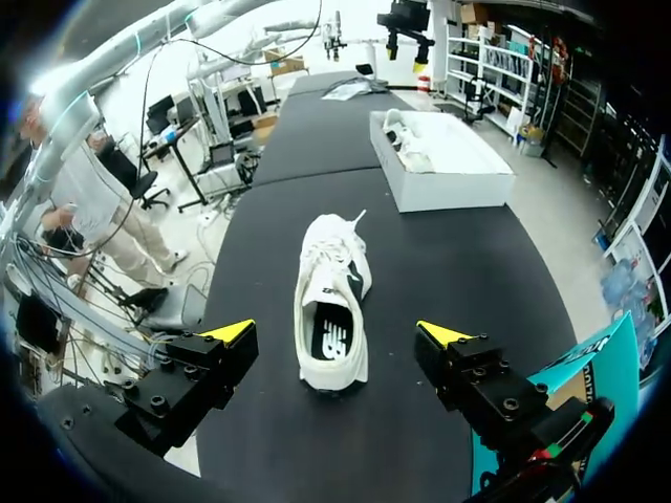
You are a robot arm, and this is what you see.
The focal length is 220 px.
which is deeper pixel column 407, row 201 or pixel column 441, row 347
Pixel column 407, row 201.
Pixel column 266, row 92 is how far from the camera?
3.335 m.
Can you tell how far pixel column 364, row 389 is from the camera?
0.255 m.
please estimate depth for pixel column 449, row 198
0.422 m.
